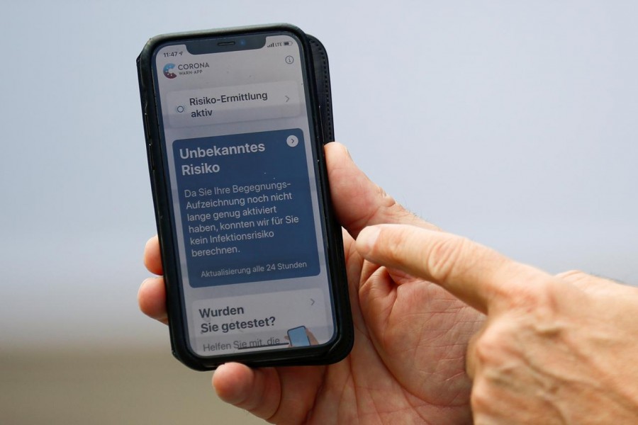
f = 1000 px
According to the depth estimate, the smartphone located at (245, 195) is 440 millimeters from the camera.
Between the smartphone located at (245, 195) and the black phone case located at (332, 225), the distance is 41 millimeters.
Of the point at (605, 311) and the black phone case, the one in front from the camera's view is the point at (605, 311).
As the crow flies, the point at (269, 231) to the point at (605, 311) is 149 millimeters.
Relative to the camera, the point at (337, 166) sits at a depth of 444 millimeters.
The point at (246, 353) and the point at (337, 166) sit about 92 millimeters from each other.
